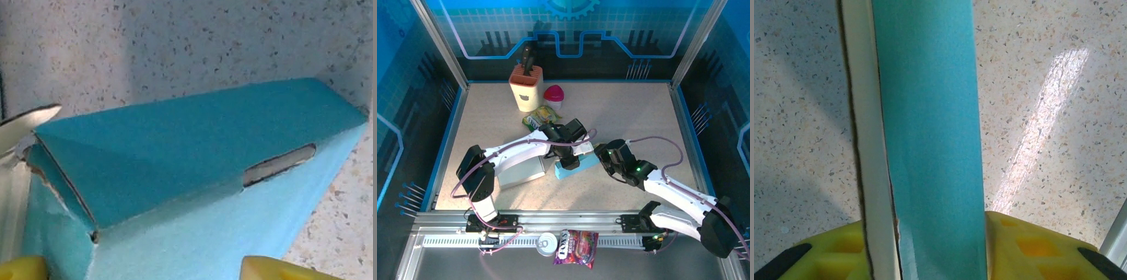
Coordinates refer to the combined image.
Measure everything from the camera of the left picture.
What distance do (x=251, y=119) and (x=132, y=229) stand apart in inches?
2.36

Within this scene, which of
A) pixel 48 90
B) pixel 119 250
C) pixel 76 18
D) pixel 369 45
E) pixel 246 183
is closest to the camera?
pixel 119 250

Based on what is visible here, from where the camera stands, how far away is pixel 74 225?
73 millimetres

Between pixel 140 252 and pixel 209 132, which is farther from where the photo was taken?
pixel 209 132

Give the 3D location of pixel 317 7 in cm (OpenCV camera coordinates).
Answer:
(5.1, -5.2, 17.3)

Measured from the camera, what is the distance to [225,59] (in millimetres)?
205

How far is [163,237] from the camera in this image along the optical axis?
3.44 inches

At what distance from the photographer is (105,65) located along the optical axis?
0.265 meters

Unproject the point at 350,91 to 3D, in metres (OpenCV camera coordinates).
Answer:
(0.062, -0.019, 0.171)

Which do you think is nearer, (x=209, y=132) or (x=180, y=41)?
(x=209, y=132)

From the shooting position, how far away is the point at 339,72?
0.566 feet

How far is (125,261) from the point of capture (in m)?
0.081

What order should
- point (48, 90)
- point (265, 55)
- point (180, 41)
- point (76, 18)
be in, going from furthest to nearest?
point (48, 90) > point (76, 18) > point (180, 41) > point (265, 55)

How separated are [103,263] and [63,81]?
244 millimetres

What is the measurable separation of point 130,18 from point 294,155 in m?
0.153

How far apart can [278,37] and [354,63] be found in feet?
0.110

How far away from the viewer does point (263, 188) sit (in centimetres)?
11.8

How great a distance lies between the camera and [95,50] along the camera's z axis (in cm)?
26.9

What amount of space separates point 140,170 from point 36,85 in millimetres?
268

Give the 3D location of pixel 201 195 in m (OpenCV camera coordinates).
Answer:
(0.003, 0.011, 0.090)

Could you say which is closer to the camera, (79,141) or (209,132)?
(79,141)

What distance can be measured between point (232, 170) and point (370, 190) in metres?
0.096

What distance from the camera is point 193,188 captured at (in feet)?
0.289
